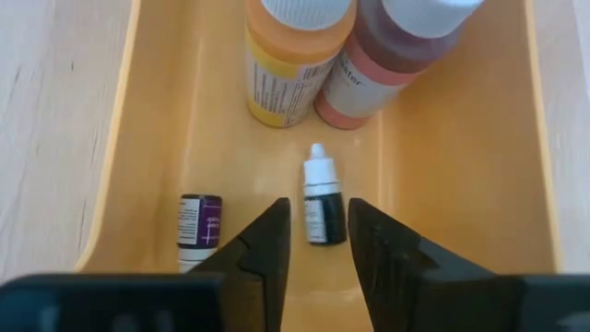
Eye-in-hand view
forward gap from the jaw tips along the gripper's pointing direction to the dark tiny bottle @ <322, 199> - 3 centimetres.
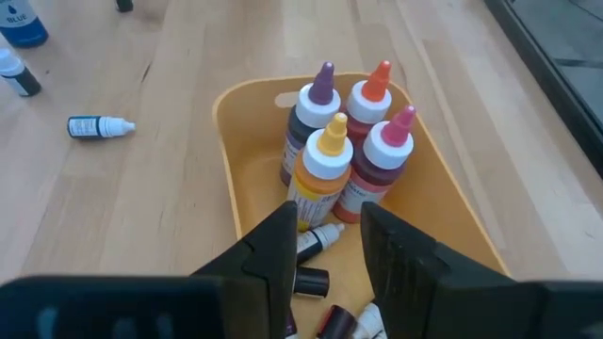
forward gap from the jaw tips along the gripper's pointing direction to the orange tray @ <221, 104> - 11 centimetres.
